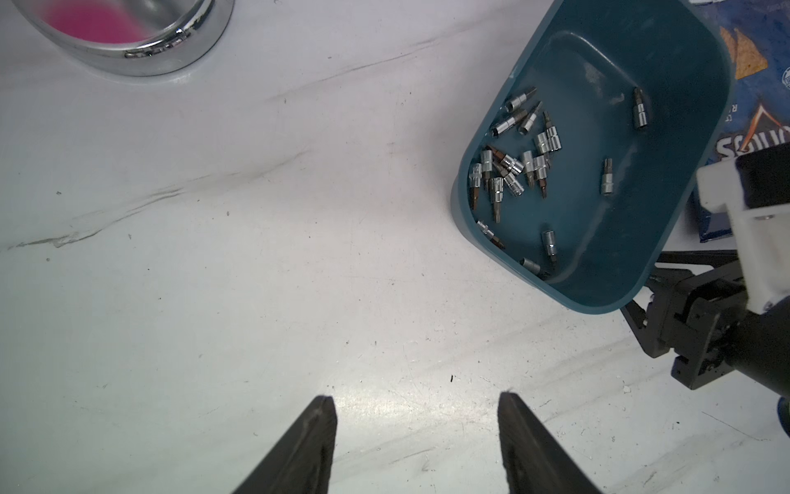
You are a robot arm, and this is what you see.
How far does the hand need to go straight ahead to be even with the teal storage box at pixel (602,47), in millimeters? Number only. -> 262
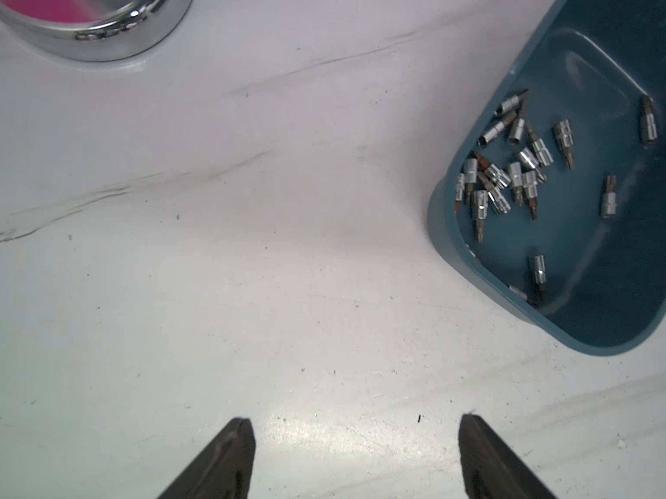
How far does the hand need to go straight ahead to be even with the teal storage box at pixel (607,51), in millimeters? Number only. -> 237
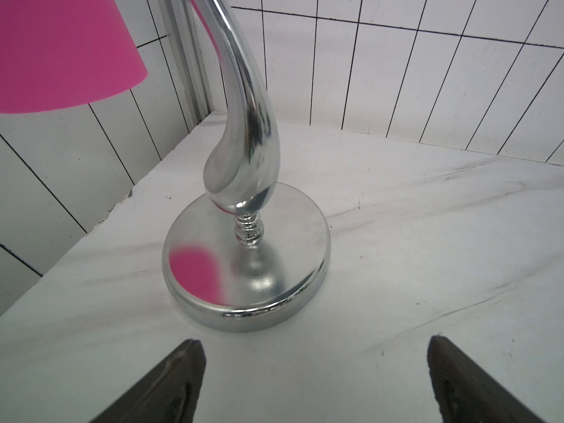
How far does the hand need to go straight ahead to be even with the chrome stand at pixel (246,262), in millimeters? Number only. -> 92
